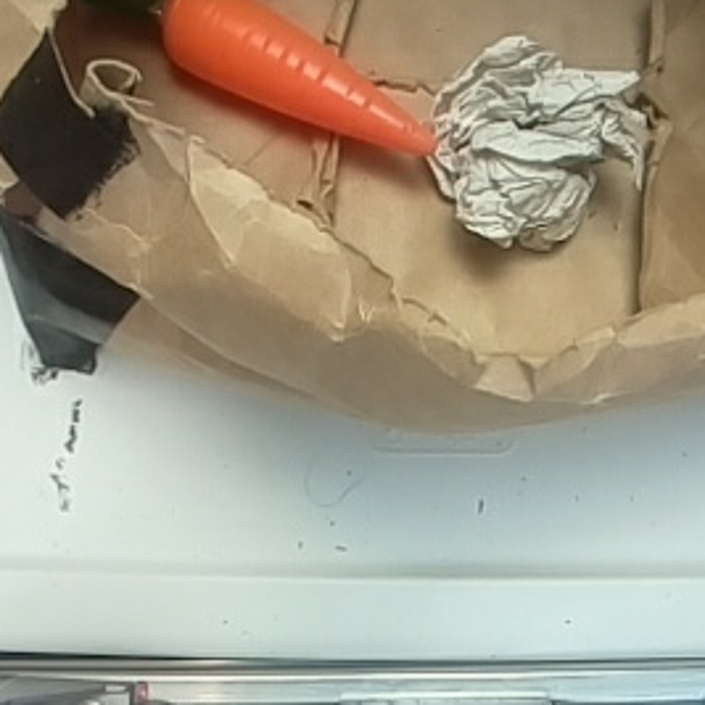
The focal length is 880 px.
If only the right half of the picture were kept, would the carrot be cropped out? Yes.
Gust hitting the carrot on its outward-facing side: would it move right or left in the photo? Right.
